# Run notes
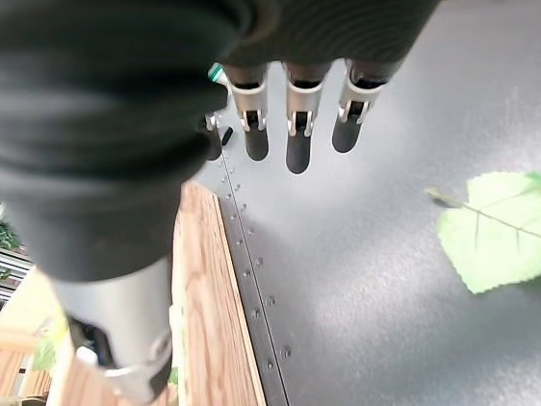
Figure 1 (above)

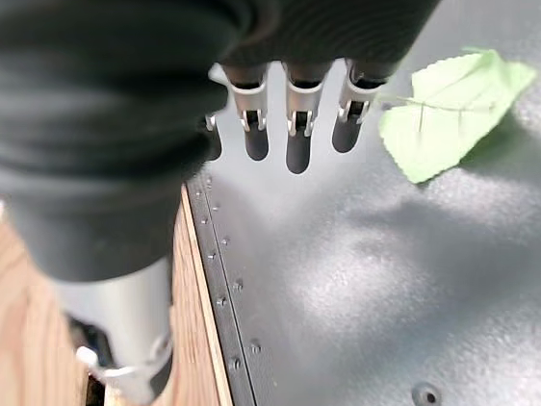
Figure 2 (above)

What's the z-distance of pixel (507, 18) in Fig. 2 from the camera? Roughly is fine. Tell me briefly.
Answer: Around 160 mm.
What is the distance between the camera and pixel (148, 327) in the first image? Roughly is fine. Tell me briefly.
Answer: About 66 mm from the camera.
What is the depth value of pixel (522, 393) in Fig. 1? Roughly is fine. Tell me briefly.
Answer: 131 mm.
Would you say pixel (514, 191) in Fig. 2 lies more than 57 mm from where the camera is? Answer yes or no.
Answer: Yes.
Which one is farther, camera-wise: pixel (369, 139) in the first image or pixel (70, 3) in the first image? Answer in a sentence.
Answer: Pixel (369, 139) in the first image sits farther back.
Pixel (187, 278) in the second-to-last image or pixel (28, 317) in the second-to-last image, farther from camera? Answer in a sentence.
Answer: That's pixel (28, 317) in the second-to-last image.
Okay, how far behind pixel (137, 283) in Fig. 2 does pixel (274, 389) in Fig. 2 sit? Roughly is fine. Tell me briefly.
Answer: Roughly 101 mm.
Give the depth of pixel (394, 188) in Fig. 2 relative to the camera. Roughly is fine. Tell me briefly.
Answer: Around 162 mm.
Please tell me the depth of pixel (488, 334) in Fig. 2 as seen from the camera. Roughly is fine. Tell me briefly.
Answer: About 108 mm from the camera.
